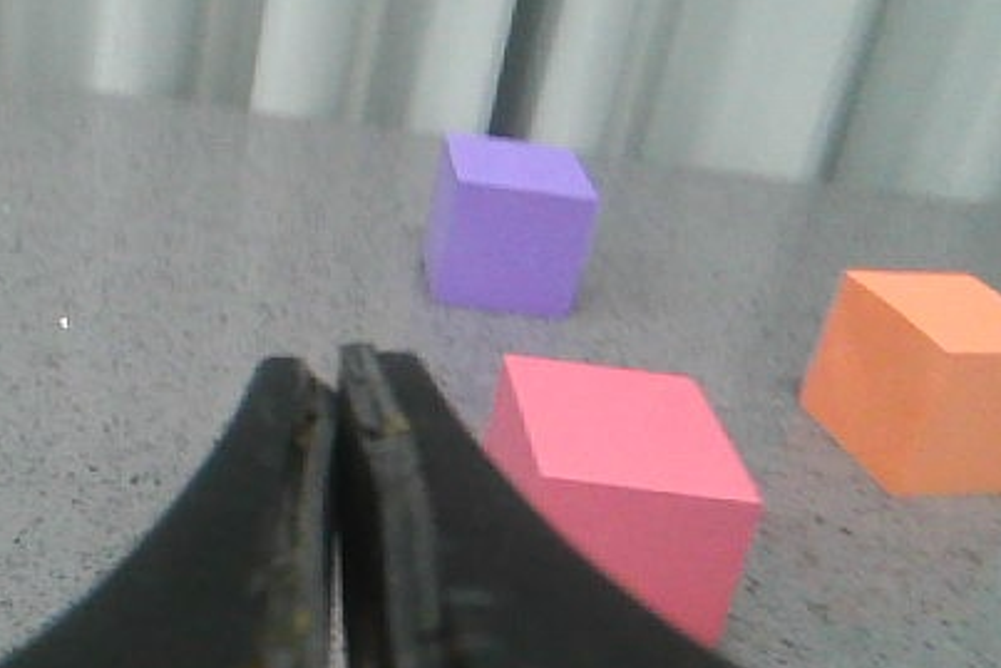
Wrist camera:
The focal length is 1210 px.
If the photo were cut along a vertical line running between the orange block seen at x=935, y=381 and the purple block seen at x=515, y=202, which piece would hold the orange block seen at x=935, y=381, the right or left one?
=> right
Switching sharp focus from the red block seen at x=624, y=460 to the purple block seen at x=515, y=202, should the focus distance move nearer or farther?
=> farther
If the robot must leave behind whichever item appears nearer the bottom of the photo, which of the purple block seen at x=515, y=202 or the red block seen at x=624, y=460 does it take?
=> the purple block
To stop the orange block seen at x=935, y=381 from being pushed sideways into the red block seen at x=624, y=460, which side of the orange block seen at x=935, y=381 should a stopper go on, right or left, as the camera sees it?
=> left
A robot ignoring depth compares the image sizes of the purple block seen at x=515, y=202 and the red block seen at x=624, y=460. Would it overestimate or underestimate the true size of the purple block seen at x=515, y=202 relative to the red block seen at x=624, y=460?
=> underestimate
